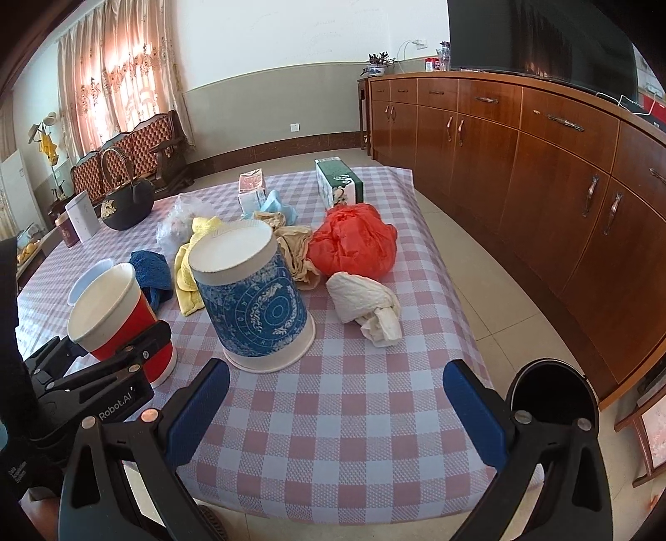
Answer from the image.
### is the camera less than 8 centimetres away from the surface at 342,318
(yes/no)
No.

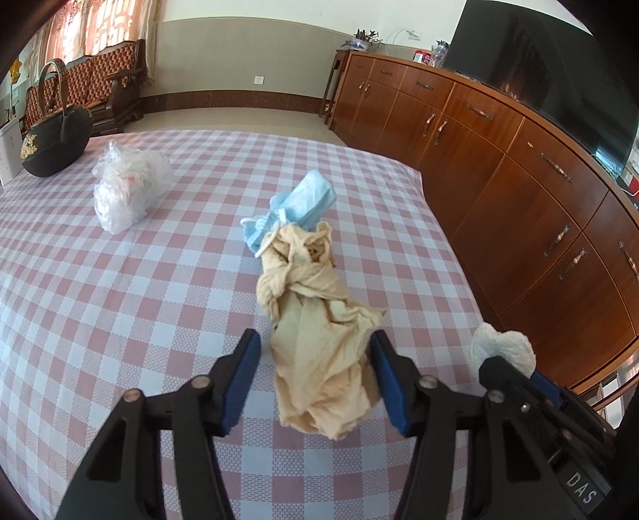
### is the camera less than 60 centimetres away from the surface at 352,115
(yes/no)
No.

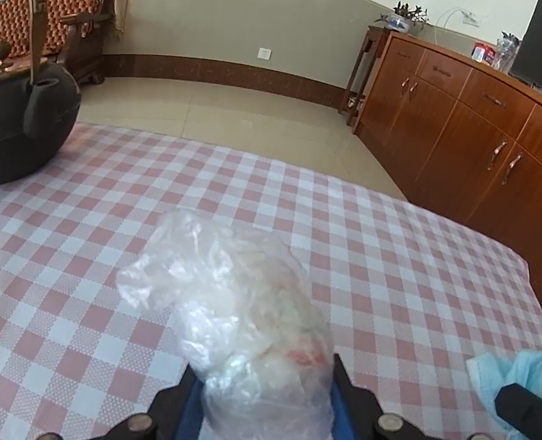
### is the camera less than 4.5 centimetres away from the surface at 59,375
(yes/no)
No.

